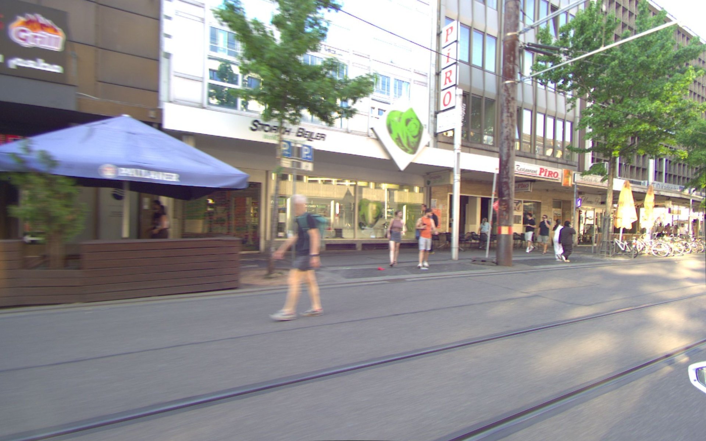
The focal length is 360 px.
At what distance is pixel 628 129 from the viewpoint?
1516 cm

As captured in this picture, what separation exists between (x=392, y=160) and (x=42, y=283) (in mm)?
9430

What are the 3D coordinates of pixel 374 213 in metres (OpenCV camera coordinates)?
(0.81, -0.40, 15.37)

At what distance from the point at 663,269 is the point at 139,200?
17057 mm

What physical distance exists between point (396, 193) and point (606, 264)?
8.55 metres

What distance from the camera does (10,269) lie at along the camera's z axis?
18.0ft

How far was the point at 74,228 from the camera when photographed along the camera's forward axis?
576 cm

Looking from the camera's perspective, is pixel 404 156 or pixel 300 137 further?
pixel 404 156

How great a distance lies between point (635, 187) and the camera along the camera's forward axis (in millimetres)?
21411

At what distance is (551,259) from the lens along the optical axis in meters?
13.5

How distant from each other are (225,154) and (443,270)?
311 inches

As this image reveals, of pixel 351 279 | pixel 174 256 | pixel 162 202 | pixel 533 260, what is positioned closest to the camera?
pixel 174 256

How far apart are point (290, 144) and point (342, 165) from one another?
16.4 ft

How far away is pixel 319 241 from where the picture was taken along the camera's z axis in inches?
212

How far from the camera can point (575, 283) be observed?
8872 millimetres

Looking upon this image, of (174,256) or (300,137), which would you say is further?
(300,137)

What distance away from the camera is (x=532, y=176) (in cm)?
1721

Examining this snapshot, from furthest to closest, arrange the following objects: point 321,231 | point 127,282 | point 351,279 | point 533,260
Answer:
point 533,260, point 351,279, point 127,282, point 321,231

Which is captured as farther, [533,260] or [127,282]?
[533,260]

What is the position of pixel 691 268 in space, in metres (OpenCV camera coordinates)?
(11.88, 1.53, 12.81)

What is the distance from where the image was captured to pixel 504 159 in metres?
12.0

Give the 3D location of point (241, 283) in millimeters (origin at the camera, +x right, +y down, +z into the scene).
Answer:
(-2333, 1178, 7408)

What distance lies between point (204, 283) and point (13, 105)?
236 inches
